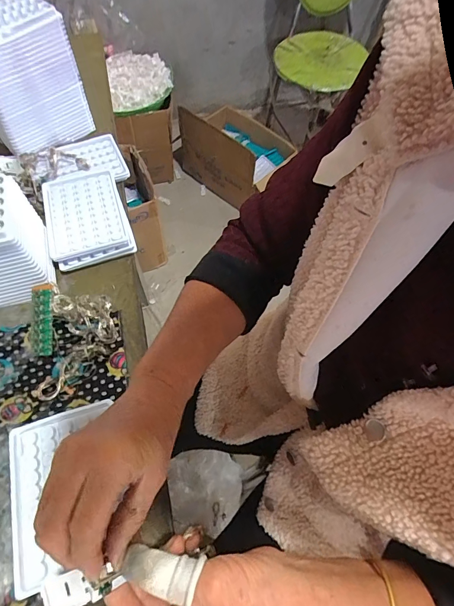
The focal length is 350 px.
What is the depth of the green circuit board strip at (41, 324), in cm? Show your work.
Edge pixels: (42, 284), (42, 357)
Physical span: about 7.7 cm
Apparent span = 357 - 284 = 73 px
Distance from the camera = focal length * physical span / apparent span = 350 * 7.7 / 73 = 36.9 cm
